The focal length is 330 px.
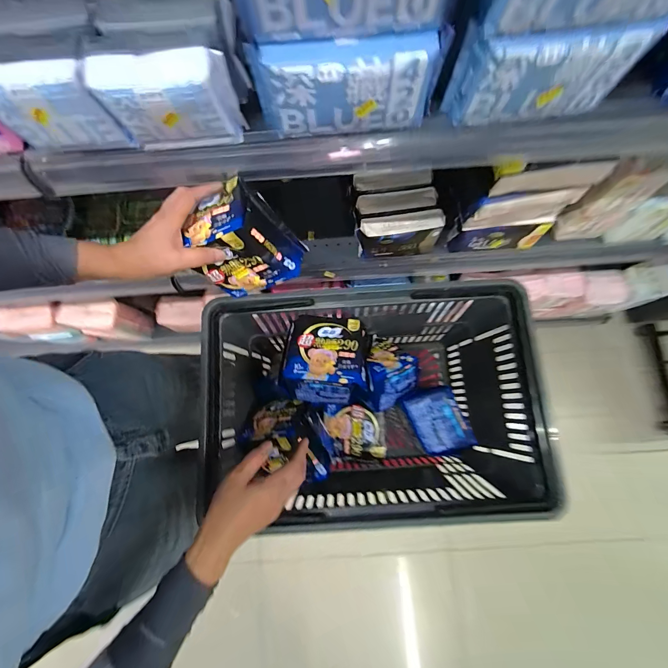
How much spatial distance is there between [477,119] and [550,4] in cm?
10.5

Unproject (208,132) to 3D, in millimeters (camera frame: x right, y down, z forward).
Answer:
(-134, -214, 346)

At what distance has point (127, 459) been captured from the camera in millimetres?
367

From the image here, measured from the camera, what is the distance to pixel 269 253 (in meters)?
0.396

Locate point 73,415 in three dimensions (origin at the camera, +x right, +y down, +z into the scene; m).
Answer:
(-0.250, 0.078, 0.313)

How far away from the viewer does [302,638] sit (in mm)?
1029

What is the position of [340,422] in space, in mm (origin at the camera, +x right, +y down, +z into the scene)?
(12, 159, 585)

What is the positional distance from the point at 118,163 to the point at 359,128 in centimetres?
28.0

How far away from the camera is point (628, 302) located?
801mm

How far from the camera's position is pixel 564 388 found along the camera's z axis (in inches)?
43.34

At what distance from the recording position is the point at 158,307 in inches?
36.86

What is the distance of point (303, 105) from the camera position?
31.8cm

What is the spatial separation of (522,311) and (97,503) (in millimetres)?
552

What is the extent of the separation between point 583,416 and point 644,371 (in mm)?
254

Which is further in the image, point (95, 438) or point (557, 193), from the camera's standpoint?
point (557, 193)

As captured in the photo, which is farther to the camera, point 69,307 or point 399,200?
point 69,307

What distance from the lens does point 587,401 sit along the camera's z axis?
3.498ft

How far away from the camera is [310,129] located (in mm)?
350

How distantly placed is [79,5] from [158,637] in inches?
22.36

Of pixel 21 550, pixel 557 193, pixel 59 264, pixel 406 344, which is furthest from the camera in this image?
pixel 406 344

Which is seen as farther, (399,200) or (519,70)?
(399,200)

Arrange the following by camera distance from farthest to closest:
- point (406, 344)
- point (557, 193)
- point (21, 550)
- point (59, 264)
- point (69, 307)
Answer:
point (69, 307), point (406, 344), point (557, 193), point (59, 264), point (21, 550)

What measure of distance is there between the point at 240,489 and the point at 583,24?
514 mm
